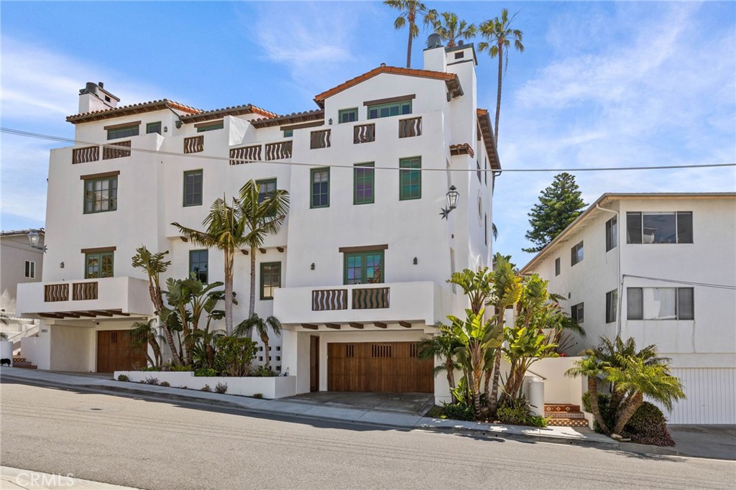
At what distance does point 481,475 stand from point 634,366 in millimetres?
7282

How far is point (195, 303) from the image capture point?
22.5 metres

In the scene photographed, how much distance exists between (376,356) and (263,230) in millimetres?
6103

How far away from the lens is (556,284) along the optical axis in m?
29.3

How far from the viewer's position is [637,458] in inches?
558

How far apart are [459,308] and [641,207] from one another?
673 centimetres

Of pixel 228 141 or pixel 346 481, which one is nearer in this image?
pixel 346 481

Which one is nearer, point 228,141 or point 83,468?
point 83,468

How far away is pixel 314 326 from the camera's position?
70.4 ft

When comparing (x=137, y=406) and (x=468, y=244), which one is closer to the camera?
(x=137, y=406)

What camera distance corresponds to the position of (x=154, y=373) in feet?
69.5

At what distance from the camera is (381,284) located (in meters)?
19.8

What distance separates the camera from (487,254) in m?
28.5

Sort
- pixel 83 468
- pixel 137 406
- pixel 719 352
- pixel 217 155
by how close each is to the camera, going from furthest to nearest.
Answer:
pixel 217 155 > pixel 719 352 > pixel 137 406 > pixel 83 468

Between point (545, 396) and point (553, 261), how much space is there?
35.7 feet

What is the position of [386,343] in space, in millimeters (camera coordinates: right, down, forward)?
(664, 3578, 22844)

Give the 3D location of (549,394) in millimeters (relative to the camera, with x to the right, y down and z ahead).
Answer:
(5915, 4884, 20562)

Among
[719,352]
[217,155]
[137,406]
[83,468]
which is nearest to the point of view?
[83,468]

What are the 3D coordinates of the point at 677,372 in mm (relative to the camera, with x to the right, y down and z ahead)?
(9578, 3949, 19531)

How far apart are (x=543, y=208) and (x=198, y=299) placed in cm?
2665

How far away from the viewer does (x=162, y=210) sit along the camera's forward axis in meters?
24.7

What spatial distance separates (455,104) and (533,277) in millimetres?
8893

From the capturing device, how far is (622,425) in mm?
16609
